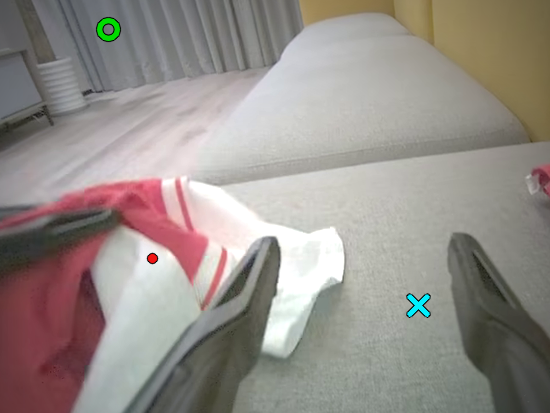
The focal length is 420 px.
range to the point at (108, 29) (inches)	153.1
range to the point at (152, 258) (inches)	8.4
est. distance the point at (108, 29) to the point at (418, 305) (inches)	166.6
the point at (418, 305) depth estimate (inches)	9.4
